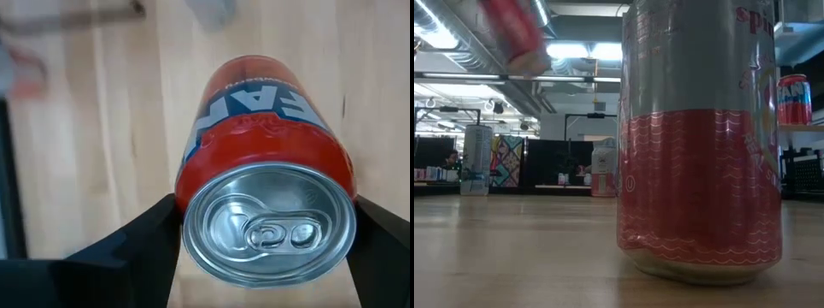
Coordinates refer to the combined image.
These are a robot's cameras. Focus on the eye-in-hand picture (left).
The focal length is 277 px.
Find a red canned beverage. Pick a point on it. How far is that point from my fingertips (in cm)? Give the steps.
Where the fingertips would meet: at (252, 205), depth ~ 11.0 cm
Red canned beverage: at (265, 162), depth ~ 7.7 cm
Forward = object depth - fingertip depth = 7.7 - 11.0 = -3.3 cm
Right of the fingertips ~ 0.1 cm
Down from the fingertips ~ -1.7 cm
Straight-line distance = sqrt(forward**2 + right**2 + down**2) = sqrt((-3.3)**2 + 0.1**2 + (-1.7)**2) = 3.7 cm
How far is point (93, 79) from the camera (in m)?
0.39
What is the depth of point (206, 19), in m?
0.37
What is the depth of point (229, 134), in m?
0.09
